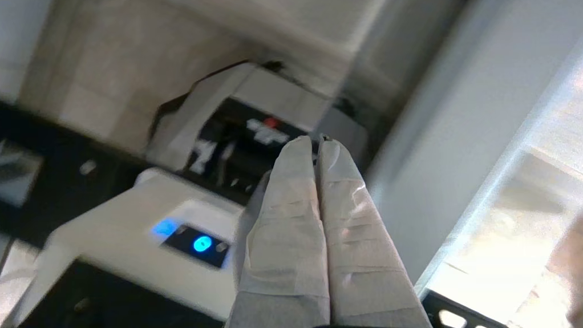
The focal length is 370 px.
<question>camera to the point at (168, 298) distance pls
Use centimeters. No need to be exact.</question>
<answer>About 19 centimeters.</answer>
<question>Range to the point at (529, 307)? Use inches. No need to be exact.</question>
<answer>About 51 inches.</answer>
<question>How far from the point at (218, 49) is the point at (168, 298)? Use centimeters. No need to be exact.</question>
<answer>About 101 centimeters.</answer>
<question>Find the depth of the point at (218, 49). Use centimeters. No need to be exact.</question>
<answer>About 109 centimeters.</answer>
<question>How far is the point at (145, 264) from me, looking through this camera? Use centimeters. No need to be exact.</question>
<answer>About 20 centimeters.</answer>
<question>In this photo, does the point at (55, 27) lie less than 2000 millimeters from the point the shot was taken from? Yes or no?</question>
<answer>Yes.</answer>
